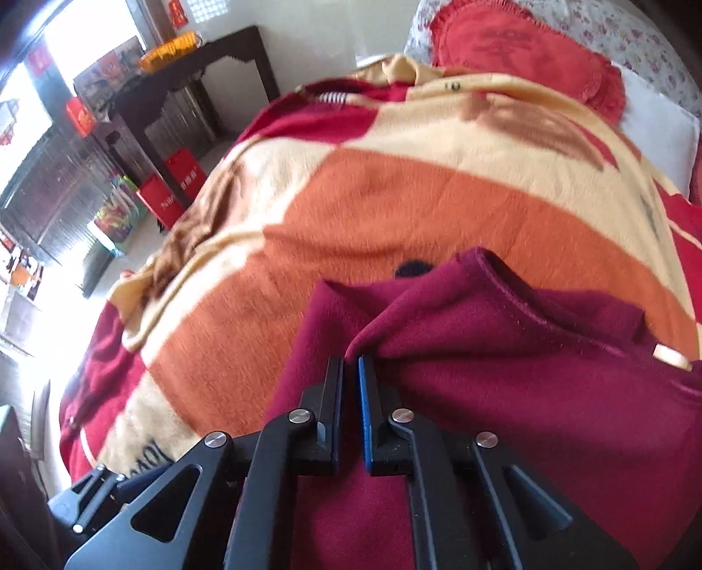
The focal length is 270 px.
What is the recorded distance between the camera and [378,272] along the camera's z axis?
0.482 feet

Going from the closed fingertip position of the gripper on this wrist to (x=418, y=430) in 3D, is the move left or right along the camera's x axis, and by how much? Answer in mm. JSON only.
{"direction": "right", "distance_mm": 18}

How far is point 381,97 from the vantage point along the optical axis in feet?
0.777

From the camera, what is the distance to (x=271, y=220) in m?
0.187

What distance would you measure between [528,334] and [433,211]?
8.6cm

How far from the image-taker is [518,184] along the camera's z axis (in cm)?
13.4

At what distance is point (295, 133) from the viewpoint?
0.222 m

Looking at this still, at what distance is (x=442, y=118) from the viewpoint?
0.188m

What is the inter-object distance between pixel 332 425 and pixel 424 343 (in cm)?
5.2

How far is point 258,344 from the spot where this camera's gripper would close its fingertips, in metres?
0.061

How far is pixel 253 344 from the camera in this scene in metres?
0.152

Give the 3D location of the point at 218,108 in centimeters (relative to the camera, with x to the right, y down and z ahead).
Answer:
(-100.4, -140.8, 149.6)

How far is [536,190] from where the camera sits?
0.423 ft

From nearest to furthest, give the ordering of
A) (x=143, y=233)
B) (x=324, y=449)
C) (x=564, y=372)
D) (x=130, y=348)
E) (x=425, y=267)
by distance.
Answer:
(x=324, y=449)
(x=564, y=372)
(x=425, y=267)
(x=130, y=348)
(x=143, y=233)

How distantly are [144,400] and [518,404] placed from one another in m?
0.232

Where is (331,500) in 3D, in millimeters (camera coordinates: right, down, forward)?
(-9, 88, 91)

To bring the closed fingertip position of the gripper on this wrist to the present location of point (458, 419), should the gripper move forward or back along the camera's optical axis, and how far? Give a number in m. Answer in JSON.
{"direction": "back", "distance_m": 0.030}

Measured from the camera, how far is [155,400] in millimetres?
144

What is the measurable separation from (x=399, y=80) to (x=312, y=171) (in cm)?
20.7

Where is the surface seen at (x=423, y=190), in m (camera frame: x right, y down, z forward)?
(0.044, -0.064, 0.153)

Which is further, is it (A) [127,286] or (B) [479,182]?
(A) [127,286]

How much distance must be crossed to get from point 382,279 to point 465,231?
53 millimetres

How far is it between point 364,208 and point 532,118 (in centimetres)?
17.6

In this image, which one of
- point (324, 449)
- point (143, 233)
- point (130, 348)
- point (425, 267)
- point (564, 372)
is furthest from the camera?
point (143, 233)

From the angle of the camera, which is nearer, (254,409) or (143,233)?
(254,409)

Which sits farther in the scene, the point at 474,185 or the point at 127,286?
the point at 127,286

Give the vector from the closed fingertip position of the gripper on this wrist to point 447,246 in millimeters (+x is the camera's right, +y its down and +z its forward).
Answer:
(48, -61, 2)
